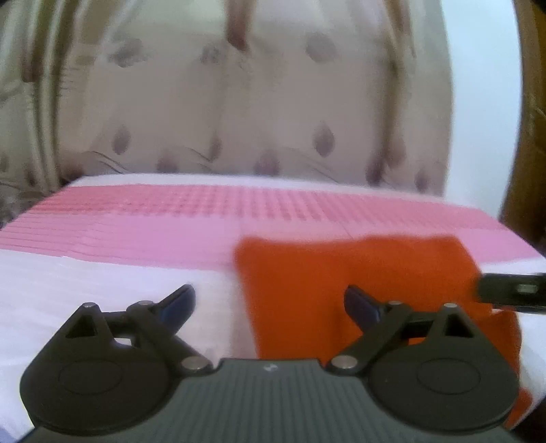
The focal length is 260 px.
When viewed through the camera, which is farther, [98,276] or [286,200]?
[286,200]

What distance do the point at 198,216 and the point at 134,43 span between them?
47.8 cm

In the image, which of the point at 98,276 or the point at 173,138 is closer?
the point at 98,276

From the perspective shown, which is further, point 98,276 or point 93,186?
point 93,186

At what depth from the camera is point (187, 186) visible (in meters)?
0.515

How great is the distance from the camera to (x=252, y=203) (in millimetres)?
465

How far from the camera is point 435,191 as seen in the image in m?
0.621

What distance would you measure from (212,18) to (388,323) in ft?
2.077

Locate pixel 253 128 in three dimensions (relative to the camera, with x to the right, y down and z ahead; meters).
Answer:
(-0.043, -0.218, 0.564)

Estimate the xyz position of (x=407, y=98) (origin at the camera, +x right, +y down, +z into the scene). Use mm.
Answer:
(329, -299, 496)

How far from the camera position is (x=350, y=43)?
467 millimetres

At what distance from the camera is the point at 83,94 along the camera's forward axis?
17.97 inches

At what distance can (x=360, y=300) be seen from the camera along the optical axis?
0.374 feet

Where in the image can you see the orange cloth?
[318,284]

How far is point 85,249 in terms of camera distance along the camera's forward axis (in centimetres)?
30.2

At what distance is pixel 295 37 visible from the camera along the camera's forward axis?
467 mm

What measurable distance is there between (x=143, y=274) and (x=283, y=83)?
48.9cm

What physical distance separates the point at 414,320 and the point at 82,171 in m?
0.761
